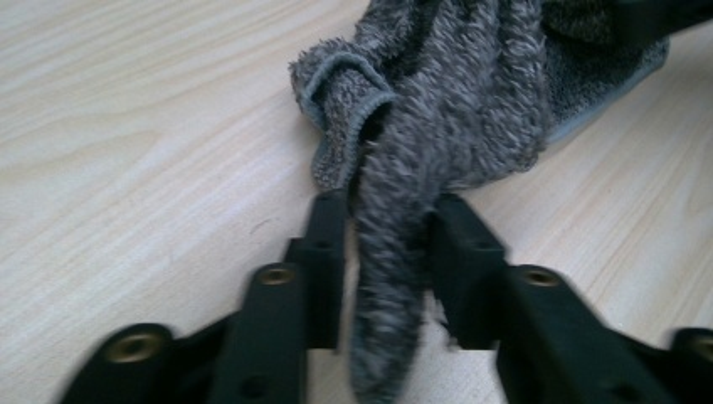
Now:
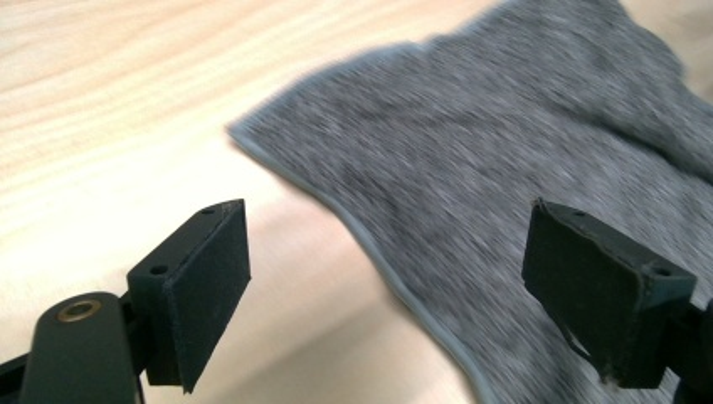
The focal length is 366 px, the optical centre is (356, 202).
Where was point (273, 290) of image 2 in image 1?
[56, 224]
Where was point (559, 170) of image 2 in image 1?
hidden
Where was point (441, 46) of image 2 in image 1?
out of view
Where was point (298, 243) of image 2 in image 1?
[90, 175]
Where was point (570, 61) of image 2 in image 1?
out of view
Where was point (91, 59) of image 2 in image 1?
out of view
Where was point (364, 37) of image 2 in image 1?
out of view
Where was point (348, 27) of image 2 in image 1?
out of view
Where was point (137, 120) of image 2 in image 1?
out of view
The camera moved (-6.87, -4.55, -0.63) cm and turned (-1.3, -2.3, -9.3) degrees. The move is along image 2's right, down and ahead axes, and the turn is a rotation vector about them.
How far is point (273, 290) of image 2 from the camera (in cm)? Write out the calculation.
Same point in image 1: (56, 224)
Lens distortion: small
Corrected for the turn = (56, 224) rotated by (1.3, 2.3, 9.3) degrees = (81, 169)
Shift in x = 81 − 273 = -192 px
Pixels from centre = 81 − 356 = -275 px
Depth = (focal length × move right − pixels from centre × move ahead) ÷ shift = (366 × (-6.87) − (-275) × (-0.63)) ÷ (-192) = (-2514.42 − 173.25) ÷ (-192) = -2687.67 ÷ (-192) = 14.0 cm
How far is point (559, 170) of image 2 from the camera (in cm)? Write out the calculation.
Same point in image 1: hidden, so can't triangulate
Depth by eye ≈ 18.2 cm
